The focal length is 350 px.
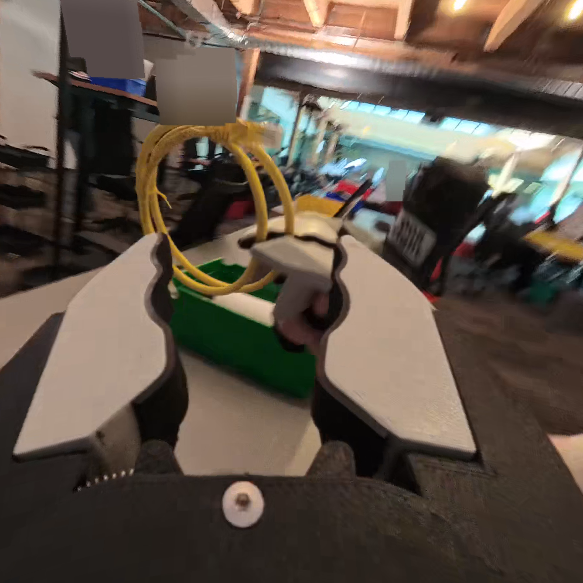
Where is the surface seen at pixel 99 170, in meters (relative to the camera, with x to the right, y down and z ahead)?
(-1.575, -0.988, 2.607)

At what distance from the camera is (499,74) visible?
5061 millimetres

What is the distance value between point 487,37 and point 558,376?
15.661ft

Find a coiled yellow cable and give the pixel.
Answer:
[152, 199]

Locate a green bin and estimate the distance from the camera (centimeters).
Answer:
(233,344), 54.8 centimeters

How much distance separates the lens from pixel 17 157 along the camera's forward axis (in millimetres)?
1867

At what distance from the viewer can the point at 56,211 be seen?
69.72 inches

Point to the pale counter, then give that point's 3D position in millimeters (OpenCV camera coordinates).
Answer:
(242, 426), at (-68, 170, 466)

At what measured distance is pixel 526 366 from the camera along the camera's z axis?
277.7cm

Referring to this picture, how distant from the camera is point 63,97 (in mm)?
1549

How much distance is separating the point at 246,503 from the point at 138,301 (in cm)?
5.6

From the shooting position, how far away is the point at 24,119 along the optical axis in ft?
13.478

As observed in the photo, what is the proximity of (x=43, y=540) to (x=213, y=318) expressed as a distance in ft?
1.655

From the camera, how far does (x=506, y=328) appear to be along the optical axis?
347.2cm

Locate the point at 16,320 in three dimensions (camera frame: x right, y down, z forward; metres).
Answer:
(-0.437, 0.044, 0.514)

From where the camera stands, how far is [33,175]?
3.244 metres

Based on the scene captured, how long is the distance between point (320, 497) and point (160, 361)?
0.041m
